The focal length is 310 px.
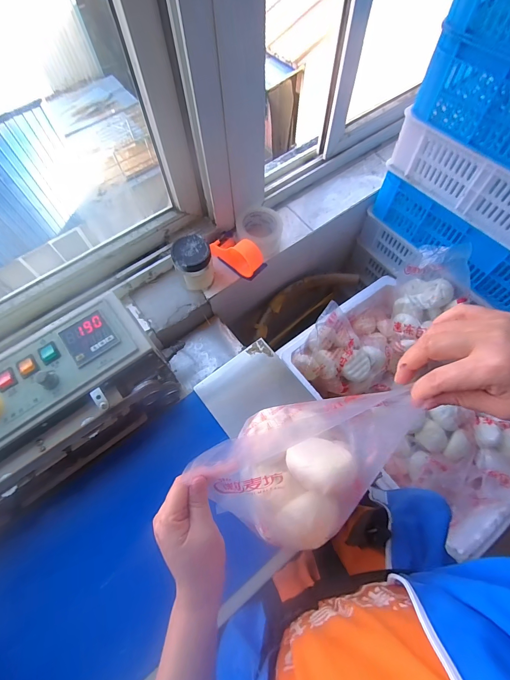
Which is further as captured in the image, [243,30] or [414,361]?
[243,30]

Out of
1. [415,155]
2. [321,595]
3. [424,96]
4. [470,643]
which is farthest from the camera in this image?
[415,155]

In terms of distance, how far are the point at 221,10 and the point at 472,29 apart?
40.9cm

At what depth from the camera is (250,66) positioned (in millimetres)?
545

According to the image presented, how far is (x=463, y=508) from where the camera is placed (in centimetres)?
70.2

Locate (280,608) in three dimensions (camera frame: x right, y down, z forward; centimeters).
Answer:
(3.0, 32.0, 36.1)

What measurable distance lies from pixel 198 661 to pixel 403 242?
0.936 metres

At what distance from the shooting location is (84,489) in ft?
1.820

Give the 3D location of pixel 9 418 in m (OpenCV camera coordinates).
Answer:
(-0.340, 0.109, 0.421)

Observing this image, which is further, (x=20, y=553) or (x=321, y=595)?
(x=20, y=553)

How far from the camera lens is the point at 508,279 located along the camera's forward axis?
0.724 metres

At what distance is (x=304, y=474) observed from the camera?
33.2cm

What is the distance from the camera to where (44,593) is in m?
0.494

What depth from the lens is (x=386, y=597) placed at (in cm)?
30.6

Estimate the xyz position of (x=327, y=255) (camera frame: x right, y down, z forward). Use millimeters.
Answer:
(235, -274, 1033)

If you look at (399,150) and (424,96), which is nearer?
(424,96)

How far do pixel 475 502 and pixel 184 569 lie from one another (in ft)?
2.286

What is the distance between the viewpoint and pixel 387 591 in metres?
0.315

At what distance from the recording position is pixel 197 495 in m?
0.303

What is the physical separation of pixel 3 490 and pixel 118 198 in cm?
56.3

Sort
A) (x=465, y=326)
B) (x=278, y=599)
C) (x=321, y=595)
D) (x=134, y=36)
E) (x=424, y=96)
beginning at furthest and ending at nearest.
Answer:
(x=424, y=96) > (x=134, y=36) > (x=278, y=599) > (x=321, y=595) > (x=465, y=326)

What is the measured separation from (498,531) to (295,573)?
19.09 inches

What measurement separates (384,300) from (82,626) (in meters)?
0.989
